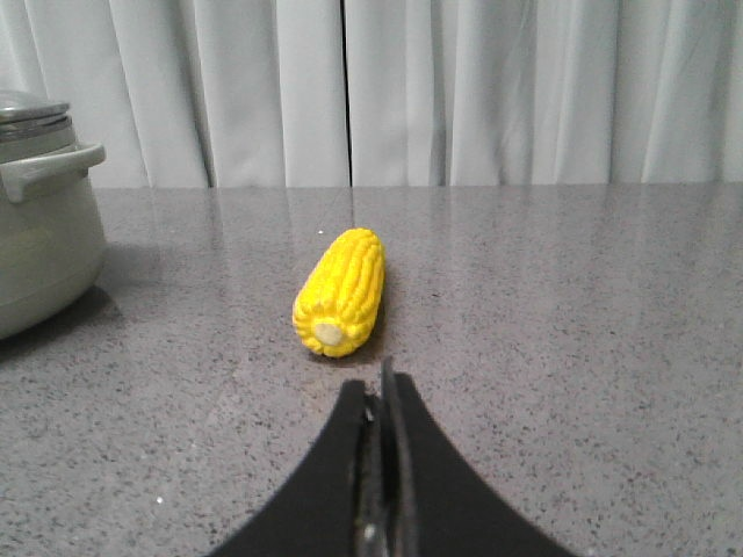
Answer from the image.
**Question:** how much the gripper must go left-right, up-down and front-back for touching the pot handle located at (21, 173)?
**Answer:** Left: 21.4 centimeters; up: 0.0 centimeters; forward: 24.7 centimeters.

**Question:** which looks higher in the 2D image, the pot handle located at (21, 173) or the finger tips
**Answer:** The pot handle located at (21, 173).

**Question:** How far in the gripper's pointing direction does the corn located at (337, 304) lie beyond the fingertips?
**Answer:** Around 21.4 centimeters.

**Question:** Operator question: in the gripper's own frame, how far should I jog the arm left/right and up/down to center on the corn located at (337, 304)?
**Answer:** Left: 2.3 centimeters; down: 7.1 centimeters.

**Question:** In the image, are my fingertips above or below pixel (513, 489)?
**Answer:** Above.

